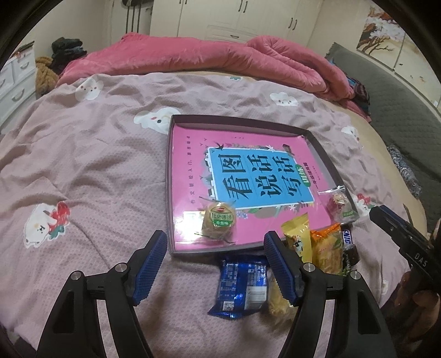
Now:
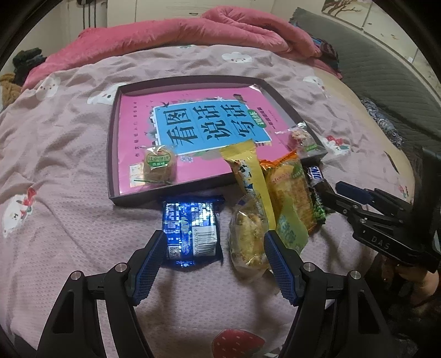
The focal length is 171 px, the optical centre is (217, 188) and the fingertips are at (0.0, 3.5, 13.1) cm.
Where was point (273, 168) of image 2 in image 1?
[320, 239]
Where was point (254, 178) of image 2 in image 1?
[304, 251]
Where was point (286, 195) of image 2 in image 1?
[325, 262]
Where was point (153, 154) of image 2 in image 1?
[216, 210]
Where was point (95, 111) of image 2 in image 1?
[146, 137]
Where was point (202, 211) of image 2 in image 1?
[257, 272]
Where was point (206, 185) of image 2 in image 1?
[261, 248]
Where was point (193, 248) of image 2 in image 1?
[244, 304]
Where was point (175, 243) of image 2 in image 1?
[230, 299]
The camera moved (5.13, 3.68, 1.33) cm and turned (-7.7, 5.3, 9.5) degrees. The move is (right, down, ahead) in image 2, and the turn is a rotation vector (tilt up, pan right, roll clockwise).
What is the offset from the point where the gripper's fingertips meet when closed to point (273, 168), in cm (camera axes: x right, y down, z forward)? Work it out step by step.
Match in image 1: (320, 239)
Lens distortion: too large to triangulate
Depth ≈ 16.0 cm
Right of the camera ≈ 5.5 cm
Down from the camera ≈ -1.9 cm
Offset = (right, down, depth) − fingertips = (5.5, -1.9, 16.0) − (0.0, 3.5, 13.1) = (5.5, -5.4, 2.9) cm
Would closing now pinch that exact spot? no
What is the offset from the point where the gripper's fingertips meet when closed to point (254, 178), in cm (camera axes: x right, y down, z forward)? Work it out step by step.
Match in image 1: (304, 251)
Lens distortion: too large to triangulate
Depth ≈ 15.0 cm
Right of the camera ≈ 3.4 cm
Down from the camera ≈ -0.9 cm
Offset = (right, down, depth) − fingertips = (3.4, -0.9, 15.0) − (0.0, 3.5, 13.1) = (3.4, -4.4, 1.9) cm
Would closing now pinch that exact spot? no
